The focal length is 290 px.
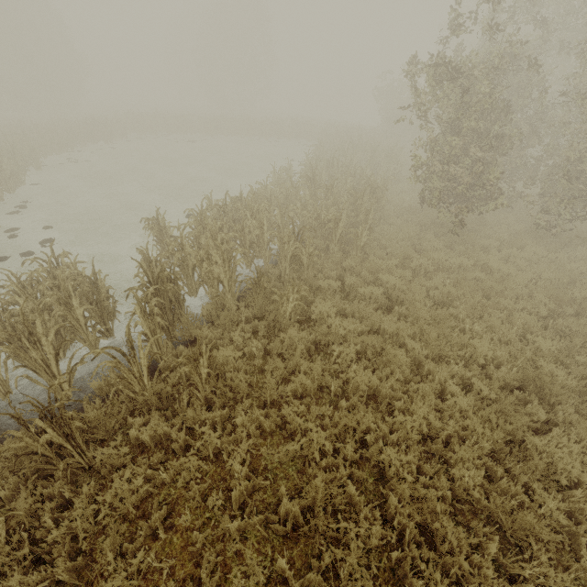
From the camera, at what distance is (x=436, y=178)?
988cm

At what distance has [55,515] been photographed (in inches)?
142

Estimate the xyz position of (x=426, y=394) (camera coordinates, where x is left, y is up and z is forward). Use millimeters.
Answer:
(-2293, -1754, 5078)

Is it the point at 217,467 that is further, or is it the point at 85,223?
the point at 85,223

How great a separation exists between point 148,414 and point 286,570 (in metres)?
3.13

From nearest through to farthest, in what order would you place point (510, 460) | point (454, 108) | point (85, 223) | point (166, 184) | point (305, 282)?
point (510, 460) → point (305, 282) → point (454, 108) → point (85, 223) → point (166, 184)

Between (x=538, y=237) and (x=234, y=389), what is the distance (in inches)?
471

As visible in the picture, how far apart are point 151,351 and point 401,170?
16.8 metres

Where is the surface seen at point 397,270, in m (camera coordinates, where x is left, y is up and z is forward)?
(-2.85, 0.64, 8.03)

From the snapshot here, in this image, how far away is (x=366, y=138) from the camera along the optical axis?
1001 inches

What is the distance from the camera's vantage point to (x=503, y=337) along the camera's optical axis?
6301 millimetres

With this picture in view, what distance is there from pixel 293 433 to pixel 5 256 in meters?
10.6

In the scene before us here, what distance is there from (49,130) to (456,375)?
28156 mm

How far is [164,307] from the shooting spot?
6.04 metres

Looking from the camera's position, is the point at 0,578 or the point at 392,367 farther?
the point at 392,367

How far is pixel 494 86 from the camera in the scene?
941cm

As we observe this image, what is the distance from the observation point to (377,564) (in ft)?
10.8

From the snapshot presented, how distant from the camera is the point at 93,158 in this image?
22094 mm

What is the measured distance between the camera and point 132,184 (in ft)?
57.3

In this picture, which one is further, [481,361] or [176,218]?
[176,218]

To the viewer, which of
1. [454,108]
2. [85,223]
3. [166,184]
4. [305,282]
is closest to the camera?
[305,282]
